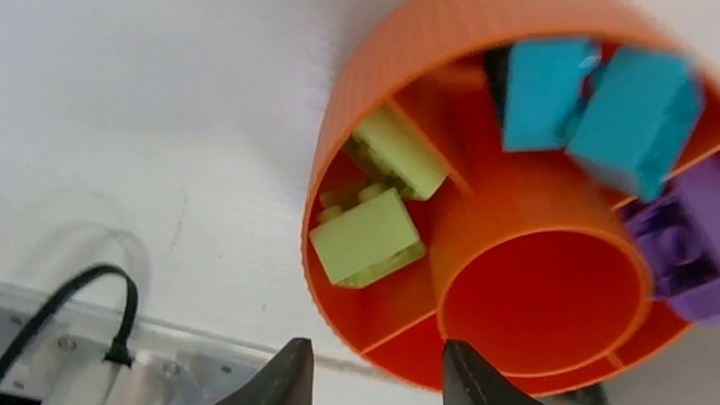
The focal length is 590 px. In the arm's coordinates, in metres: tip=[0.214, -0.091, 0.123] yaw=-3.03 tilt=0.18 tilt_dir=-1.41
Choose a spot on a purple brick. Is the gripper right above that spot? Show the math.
Purple brick: at (719, 267)
Spot straight below the gripper: (378, 245)
Offset right in the image ≈ 0.105 m
Offset up in the image ≈ -0.002 m
Image right, in the arm's axes = (cos(yaw), sin(yaw)) = (cos(-3.03), sin(-3.03)) = (-0.994, -0.111)
Image up, in the arm's axes = (-sin(yaw), cos(yaw)) = (0.111, -0.994)
Move = offset right · image right + offset up · image up = 0.105 · (-0.994, -0.111) + (-0.002) · (0.111, -0.994) = (-0.105, -0.010) m
New position = tip + move = (0.214, -0.091) + (-0.105, -0.010) = (0.109, -0.101) m
Length of the move = √((-0.105)² + (-0.010)²) = 0.105 m
Lined up (within 0.02 m)? 0.105 ≥ 0.02, so no
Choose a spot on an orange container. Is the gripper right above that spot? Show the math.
Orange container: at (533, 273)
Spot straight below the gripper: (378, 245)
Offset right in the image ≈ 0.056 m
Offset up in the image ≈ -0.026 m
Image right, in the arm's axes = (cos(yaw), sin(yaw)) = (cos(-3.03), sin(-3.03)) = (-0.994, -0.111)
Image up, in the arm's axes = (-sin(yaw), cos(yaw)) = (0.111, -0.994)
Move = offset right · image right + offset up · image up = 0.056 · (-0.994, -0.111) + (-0.026) · (0.111, -0.994) = (-0.059, 0.020) m
New position = tip + move = (0.214, -0.091) + (-0.059, 0.020) = (0.155, -0.071) m
Length of the move = √((-0.059)² + 0.020²) = 0.062 m
Lined up (within 0.02 m)? 0.062 ≥ 0.02, so no
